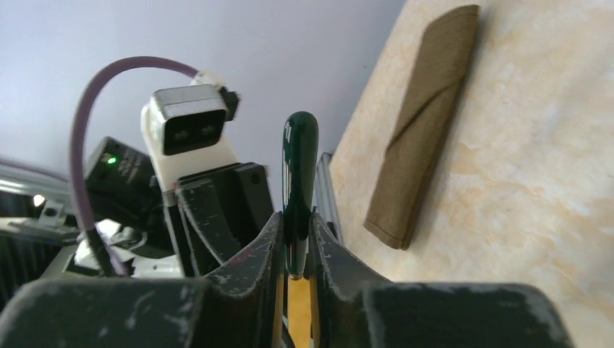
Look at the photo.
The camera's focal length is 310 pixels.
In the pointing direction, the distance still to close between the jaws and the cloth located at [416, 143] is 15.5 centimetres.
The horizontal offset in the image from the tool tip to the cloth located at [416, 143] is 11.8 centimetres right.
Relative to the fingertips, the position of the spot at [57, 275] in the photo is lower.
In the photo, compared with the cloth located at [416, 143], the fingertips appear lower.
